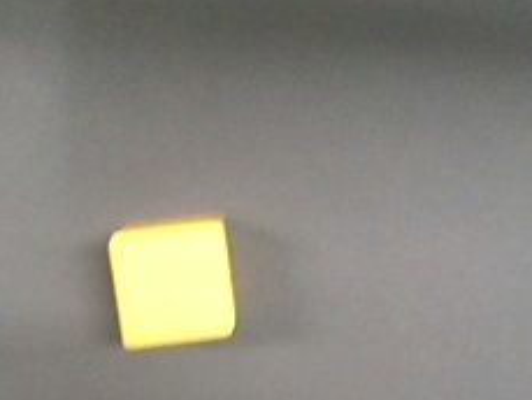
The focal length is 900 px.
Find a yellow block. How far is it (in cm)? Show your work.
Position in the image: (168, 266)
Endpoints: (165, 221), (180, 343)
Size in the image = √((180 − 165)² + (343 − 221)²) = 123 px
True size ≈ 5.4 cm
Depth = focal length × true size / size in the image = 900 × 5.4 / 123 = 39.5 cm
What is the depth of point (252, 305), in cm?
44.6
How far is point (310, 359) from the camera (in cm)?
45.1
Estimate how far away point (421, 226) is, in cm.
43.9
